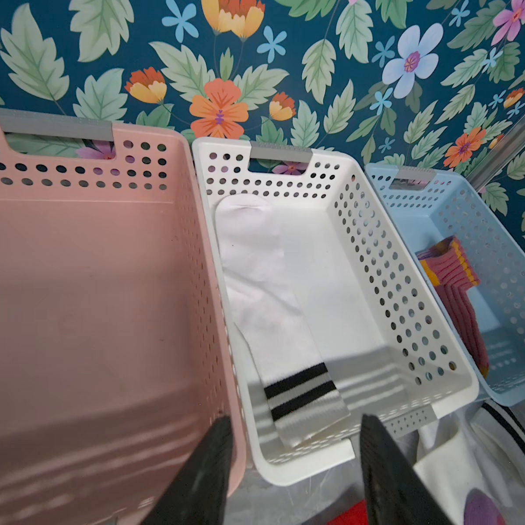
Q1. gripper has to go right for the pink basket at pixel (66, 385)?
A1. no

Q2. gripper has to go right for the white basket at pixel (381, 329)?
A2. yes

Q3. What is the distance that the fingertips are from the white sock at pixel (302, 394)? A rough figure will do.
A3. 19 centimeters

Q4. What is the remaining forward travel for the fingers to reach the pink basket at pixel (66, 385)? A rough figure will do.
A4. 10 centimeters

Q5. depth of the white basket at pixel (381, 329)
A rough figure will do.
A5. 35 centimeters

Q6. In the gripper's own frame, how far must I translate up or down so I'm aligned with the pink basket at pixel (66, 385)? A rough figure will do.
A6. 9 centimeters down

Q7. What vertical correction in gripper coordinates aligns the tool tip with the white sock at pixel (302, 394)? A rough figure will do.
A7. 14 centimeters down

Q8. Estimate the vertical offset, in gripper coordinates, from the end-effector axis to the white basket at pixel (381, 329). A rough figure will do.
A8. 14 centimeters down

